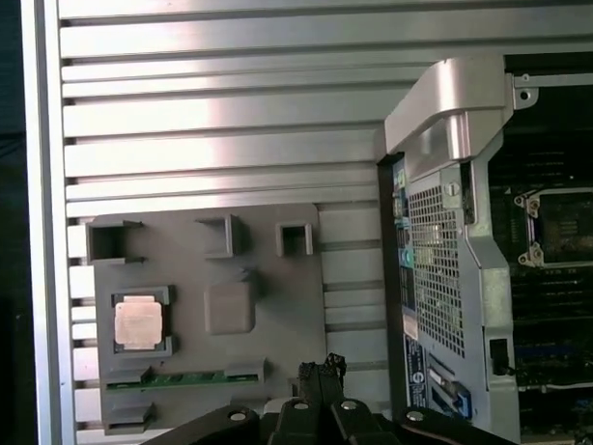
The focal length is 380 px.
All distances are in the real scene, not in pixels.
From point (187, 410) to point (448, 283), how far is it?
27.0cm

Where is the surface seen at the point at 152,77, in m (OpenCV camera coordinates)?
(-0.144, -0.145, 0.381)

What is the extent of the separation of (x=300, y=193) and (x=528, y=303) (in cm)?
24.1

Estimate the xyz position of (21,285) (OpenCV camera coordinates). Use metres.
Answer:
(-0.866, 0.198, 1.188)

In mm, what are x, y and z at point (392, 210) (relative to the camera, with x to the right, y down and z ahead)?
(90, -11, 361)

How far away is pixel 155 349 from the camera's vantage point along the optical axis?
35.0 centimetres

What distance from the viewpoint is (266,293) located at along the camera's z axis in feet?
1.206

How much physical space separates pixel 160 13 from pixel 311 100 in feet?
0.577

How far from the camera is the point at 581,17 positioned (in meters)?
0.387

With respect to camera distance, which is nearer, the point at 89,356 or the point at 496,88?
the point at 496,88

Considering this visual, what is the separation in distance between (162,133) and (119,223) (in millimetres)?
103

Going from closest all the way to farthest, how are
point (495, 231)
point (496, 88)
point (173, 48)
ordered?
point (496, 88) → point (495, 231) → point (173, 48)

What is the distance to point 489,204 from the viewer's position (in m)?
0.225

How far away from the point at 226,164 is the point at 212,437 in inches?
12.23

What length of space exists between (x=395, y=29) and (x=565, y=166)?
0.699ft

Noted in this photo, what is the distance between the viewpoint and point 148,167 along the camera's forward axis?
0.377 m

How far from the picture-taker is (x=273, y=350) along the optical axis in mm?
366

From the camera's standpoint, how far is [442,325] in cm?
26.5

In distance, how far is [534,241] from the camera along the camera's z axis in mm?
360

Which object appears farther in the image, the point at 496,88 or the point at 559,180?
the point at 559,180

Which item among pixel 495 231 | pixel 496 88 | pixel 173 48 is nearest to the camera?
pixel 496 88

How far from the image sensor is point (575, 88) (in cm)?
22.3

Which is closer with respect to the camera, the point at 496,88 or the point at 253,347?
the point at 496,88
